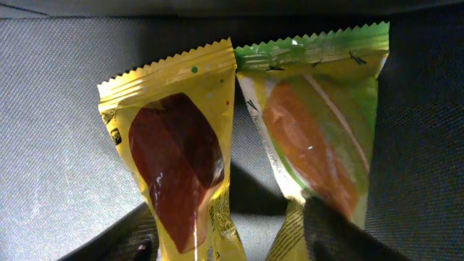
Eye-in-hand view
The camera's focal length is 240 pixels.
[request] Say whether the green packet @ 307,75 is less than 2.6 centimeters from the pincer tips. Return a boolean.
[reply] False
[request] How do I reposition the tool tip sideways and up or down so it's aimed at the crinkled yellow snack packet @ 167,104 (centimetres)? Positive means left and down.
[reply] 2.2, -4.5
[request] How far ahead of the fingertips is the crinkled yellow snack packet @ 167,104, measured along the gripper's pointing direction (centimetres)?
[reply] 0.6
